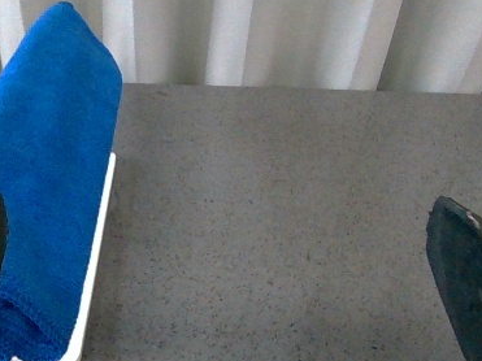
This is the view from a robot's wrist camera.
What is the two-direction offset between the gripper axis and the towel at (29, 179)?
Shift 0.090 m to the left and 0.123 m down.
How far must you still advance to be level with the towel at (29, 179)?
0.170 m or so.
